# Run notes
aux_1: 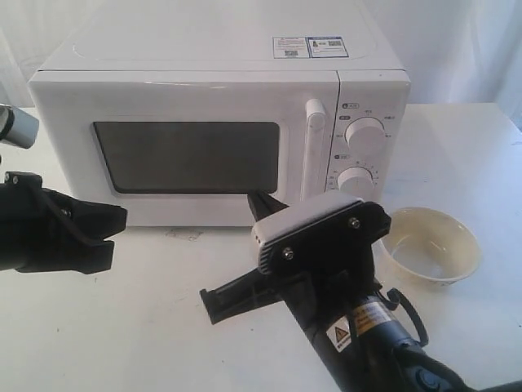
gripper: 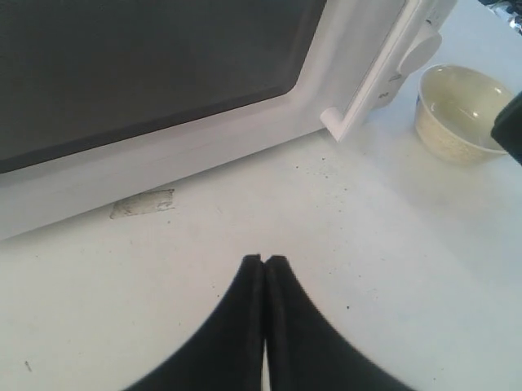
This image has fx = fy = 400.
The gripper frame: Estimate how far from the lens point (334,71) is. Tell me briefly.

The distance from the camera to point (334,71) is 34.4 cm.

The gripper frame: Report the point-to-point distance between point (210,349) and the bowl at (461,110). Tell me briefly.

The distance separating point (210,349) and the bowl at (461,110) is roughly 50.4 cm.

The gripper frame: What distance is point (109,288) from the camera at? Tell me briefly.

The camera is separated from point (109,288) by 29.7 cm.

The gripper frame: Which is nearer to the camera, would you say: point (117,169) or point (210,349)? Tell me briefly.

Comparing point (117,169) with point (210,349), the nearer to the camera is point (210,349).

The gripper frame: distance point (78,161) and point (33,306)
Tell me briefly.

The straight-line distance between point (78,161) and point (33,306) is 10.5 cm.

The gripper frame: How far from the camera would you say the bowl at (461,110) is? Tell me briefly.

Relative to the camera, the bowl at (461,110) sits at a depth of 49.2 cm.

